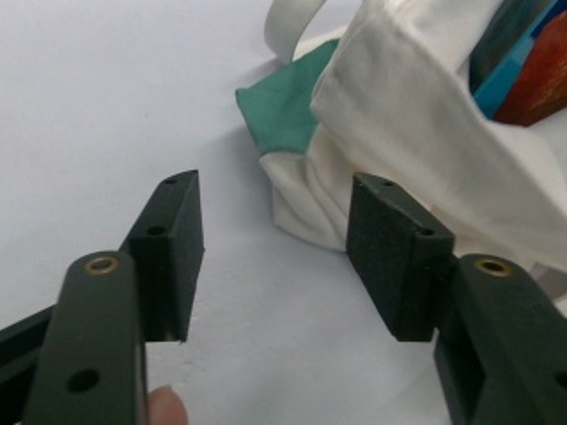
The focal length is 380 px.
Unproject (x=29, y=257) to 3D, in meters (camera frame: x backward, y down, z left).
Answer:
(-0.140, 0.018, 0.099)

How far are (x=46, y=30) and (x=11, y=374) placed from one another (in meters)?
0.222

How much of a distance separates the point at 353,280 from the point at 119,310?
12.8cm

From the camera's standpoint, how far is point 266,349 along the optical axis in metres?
0.147

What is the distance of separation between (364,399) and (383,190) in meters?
0.091

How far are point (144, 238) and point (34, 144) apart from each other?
0.433 feet

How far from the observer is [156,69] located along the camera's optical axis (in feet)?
0.706

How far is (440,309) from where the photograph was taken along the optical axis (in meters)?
0.082

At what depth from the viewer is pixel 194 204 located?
10.6cm

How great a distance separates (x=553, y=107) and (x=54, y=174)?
0.225m

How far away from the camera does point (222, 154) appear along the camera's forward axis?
193 millimetres

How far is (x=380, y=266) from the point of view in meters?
0.094

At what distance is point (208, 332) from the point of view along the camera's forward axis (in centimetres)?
14.5

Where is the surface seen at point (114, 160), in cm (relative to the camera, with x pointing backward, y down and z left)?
(-17.5, -2.5, 8.0)

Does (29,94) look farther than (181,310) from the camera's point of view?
Yes

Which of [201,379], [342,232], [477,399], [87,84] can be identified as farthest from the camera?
[87,84]

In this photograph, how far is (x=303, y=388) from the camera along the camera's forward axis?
0.471ft

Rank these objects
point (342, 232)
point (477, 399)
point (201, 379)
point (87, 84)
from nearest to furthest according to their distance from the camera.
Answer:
point (477, 399) → point (201, 379) → point (342, 232) → point (87, 84)

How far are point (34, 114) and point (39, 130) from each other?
1.1cm

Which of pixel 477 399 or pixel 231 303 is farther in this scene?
pixel 231 303

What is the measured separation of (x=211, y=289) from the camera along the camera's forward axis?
0.506 ft

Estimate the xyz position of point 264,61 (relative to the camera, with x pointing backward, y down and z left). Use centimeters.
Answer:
(-24.4, -9.7, 1.2)
